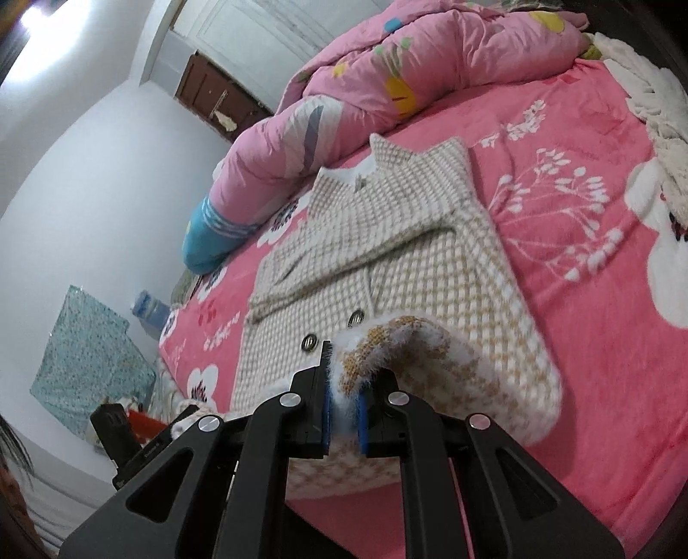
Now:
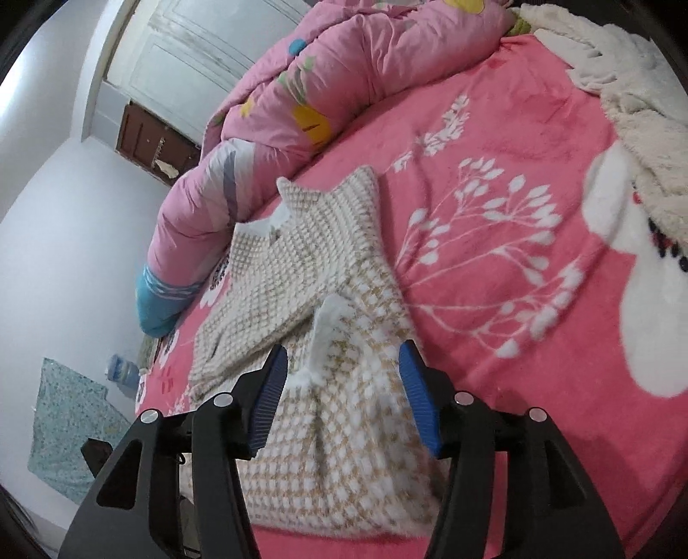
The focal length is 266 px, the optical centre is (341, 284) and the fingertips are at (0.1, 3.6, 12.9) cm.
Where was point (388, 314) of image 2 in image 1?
[487, 237]
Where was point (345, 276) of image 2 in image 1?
[449, 209]
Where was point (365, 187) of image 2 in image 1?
[460, 152]
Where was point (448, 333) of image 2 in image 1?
[528, 261]
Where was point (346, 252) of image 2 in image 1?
[447, 194]
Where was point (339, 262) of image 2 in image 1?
[440, 201]
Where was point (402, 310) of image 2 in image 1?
[496, 237]
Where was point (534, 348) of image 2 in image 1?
[589, 277]
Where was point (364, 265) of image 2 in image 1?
[466, 203]
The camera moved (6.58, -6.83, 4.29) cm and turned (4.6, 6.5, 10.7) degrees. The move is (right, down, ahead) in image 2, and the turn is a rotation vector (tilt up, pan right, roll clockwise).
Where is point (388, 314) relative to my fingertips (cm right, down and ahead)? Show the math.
In image 1: (487, 237)
Lens distortion: too large to triangulate
Depth by eye ≈ 18.8 cm
Right of the camera = (x − centre x) × depth ÷ focal length = (388 − 341) × 18.8 ÷ 266 = 3.3 cm
Down from the camera = (y − centre y) × depth ÷ focal length = (314 − 284) × 18.8 ÷ 266 = 2.1 cm
From the fingertips = (right, down, depth) − fingertips = (3.3, 2.1, 18.8) − (0.1, 3.6, 12.9) = (3.2, -1.5, 5.9) cm
Between the fingers? no
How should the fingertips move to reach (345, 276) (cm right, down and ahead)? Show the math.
In image 1: (449, 209)
Lens distortion: too large to triangulate
Depth by eye ≈ 22.9 cm
Right of the camera = (x − centre x) × depth ÷ focal length = (345 − 341) × 22.9 ÷ 266 = 0.3 cm
Down from the camera = (y − centre y) × depth ÷ focal length = (276 − 284) × 22.9 ÷ 266 = -0.7 cm
From the fingertips = (right, down, depth) − fingertips = (0.3, -0.7, 22.9) − (0.1, 3.6, 12.9) = (0.2, -4.3, 10.0) cm
Between the fingers? no
